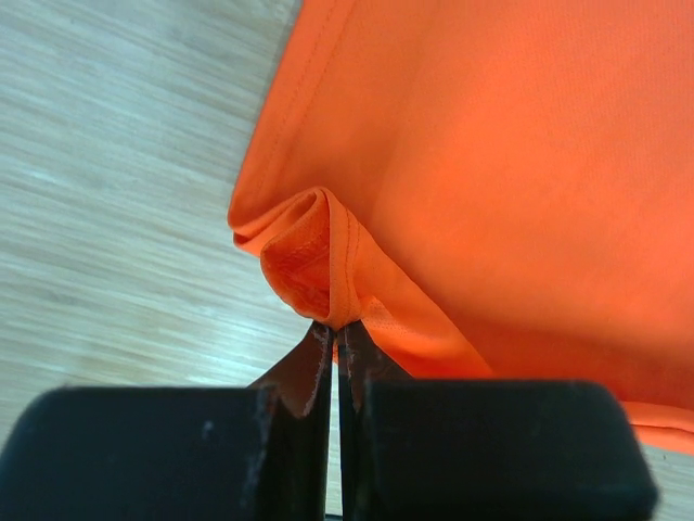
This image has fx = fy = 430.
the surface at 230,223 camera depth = 18.7 centimetres.
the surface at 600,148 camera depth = 19.1 centimetres.
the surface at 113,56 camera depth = 15.3 centimetres.
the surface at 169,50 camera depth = 15.4 centimetres.
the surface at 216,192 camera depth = 18.4 centimetres.
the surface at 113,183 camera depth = 17.9 centimetres.
